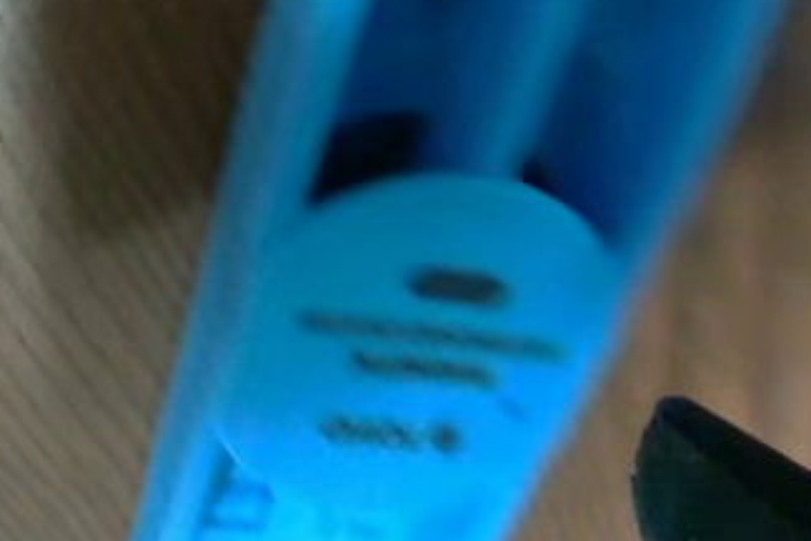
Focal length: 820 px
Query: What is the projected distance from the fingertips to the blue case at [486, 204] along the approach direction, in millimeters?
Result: Something like 12mm.
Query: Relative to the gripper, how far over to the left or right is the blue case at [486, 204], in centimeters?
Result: Should be 2.4cm to the right.
